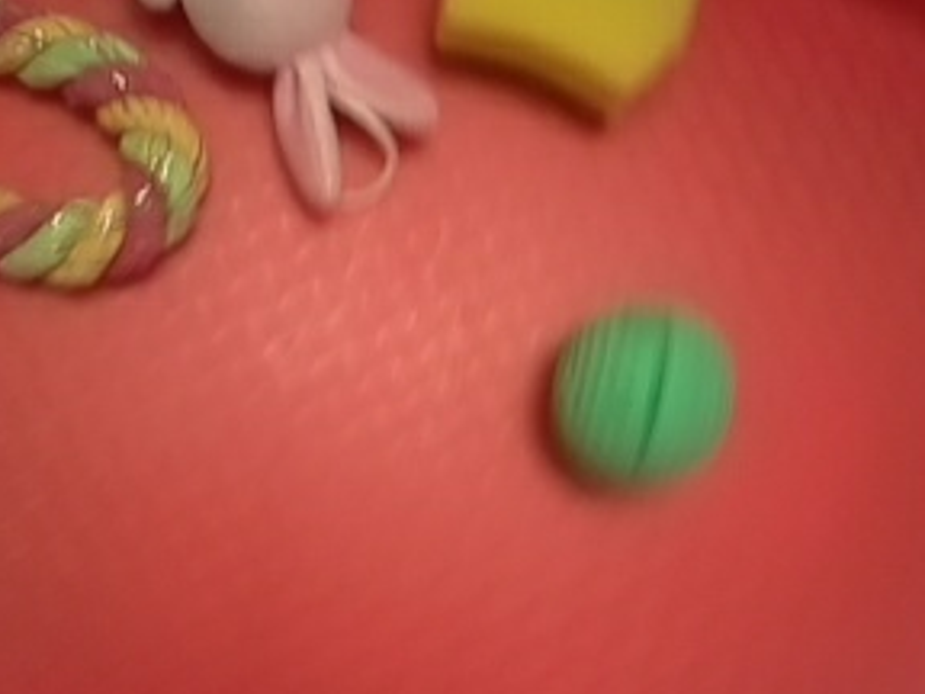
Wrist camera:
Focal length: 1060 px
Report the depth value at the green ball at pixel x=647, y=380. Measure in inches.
9.1 inches.

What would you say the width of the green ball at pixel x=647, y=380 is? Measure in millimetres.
40 millimetres.

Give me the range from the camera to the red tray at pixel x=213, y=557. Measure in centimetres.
25.0 centimetres.

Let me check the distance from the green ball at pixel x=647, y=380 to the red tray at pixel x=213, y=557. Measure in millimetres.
108 millimetres.

